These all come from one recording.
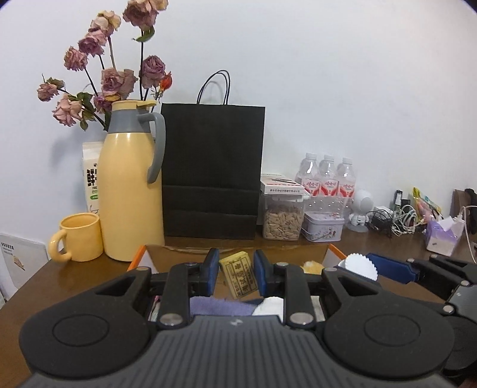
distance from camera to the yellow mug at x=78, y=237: 34.9 cm
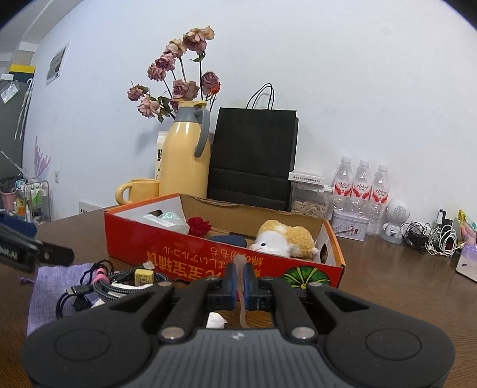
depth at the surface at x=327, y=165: 66.5 cm
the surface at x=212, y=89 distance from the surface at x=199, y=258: 46.7 cm
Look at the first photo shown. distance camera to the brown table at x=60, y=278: 29.4 cm
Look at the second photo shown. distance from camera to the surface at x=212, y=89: 51.7 cm
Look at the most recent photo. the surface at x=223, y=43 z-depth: 68.2 cm
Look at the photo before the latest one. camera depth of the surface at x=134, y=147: 36.6 cm
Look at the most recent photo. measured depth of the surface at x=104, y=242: 34.4 cm
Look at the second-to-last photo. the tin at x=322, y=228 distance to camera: 54.9 cm
